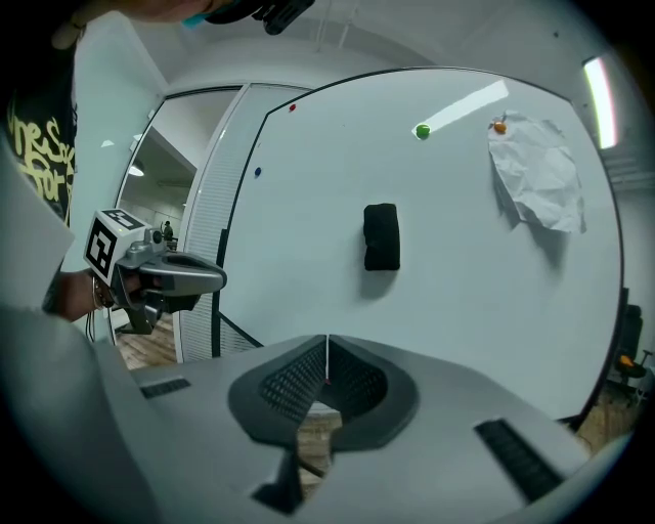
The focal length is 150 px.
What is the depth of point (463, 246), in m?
0.20
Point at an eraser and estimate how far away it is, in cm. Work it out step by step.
Pixel: (382, 236)
Edge pixels: (364, 236), (399, 236)
Apparent size = 399 - 364 = 35 px
Physical size ≈ 5.4 cm
Depth = focal length × physical size / apparent size = 150 × 5.4 / 35 = 23.1 cm
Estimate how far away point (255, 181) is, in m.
0.47
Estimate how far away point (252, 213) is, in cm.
45.2
